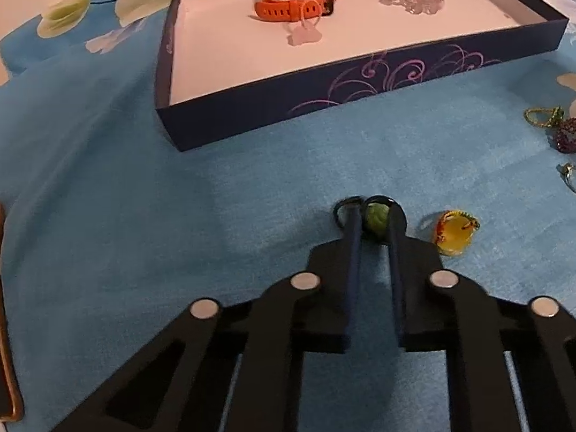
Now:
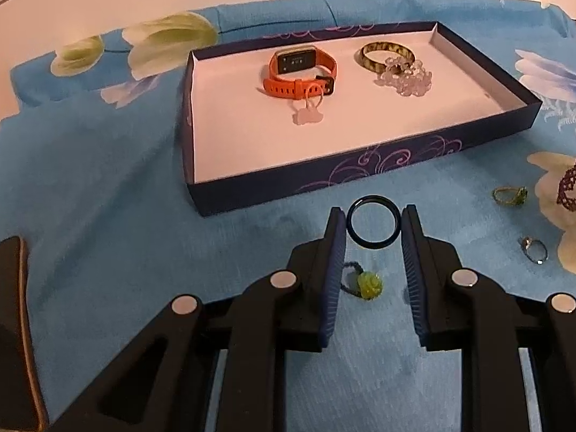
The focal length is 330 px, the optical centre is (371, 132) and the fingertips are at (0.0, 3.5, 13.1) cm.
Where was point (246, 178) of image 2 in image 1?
[227, 95]
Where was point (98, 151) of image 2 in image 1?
[78, 100]
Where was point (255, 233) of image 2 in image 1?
[241, 166]
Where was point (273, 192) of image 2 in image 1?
[262, 115]
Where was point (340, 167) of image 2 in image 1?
[340, 80]
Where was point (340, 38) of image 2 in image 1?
out of view
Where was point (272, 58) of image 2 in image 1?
out of view
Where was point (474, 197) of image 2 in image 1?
[503, 117]
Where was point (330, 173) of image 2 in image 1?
[328, 88]
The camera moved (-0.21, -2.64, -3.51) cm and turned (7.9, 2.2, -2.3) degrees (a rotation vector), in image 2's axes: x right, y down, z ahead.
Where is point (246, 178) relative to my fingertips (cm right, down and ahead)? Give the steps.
Same point in image 1: (227, 95)
Lens distortion: too large to triangulate
Estimated depth ~ 18.2 cm
Right of the camera ~ -7.3 cm
Down from the camera ~ 2.7 cm
From the fingertips = (right, down, depth) - fingertips = (-7.3, 2.7, 18.2) - (0.0, 3.5, 13.1) = (-7.3, -0.8, 5.1) cm
Is that point where the fingertips would close? no
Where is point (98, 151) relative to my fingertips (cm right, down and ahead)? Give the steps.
Same point in image 1: (78, 100)
Lens distortion: too large to triangulate
Estimated depth ~ 21.0 cm
Right of the camera ~ -23.4 cm
Down from the camera ~ 1.7 cm
From the fingertips = (right, down, depth) - fingertips = (-23.4, 1.7, 21.0) - (0.0, 3.5, 13.1) = (-23.4, -1.8, 7.9) cm
Is that point where the fingertips would close? no
